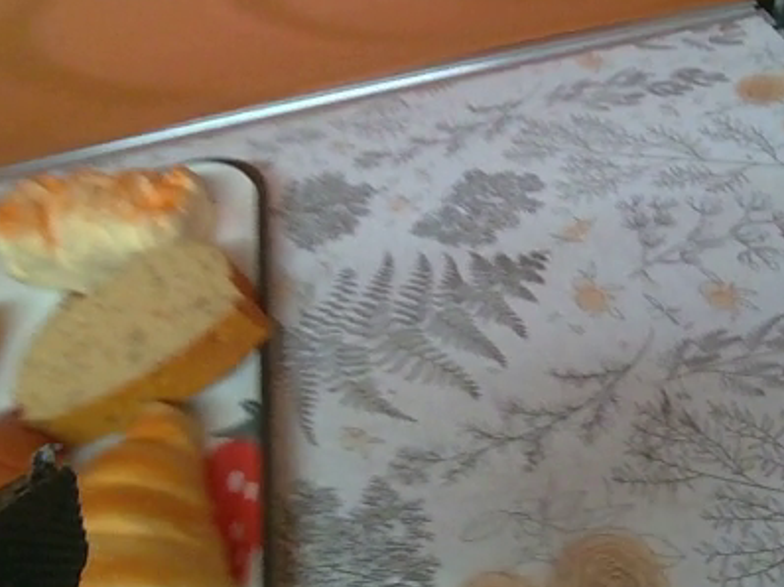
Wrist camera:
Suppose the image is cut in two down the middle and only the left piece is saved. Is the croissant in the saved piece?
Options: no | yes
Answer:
yes
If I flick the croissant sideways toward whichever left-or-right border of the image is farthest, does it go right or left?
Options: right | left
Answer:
right
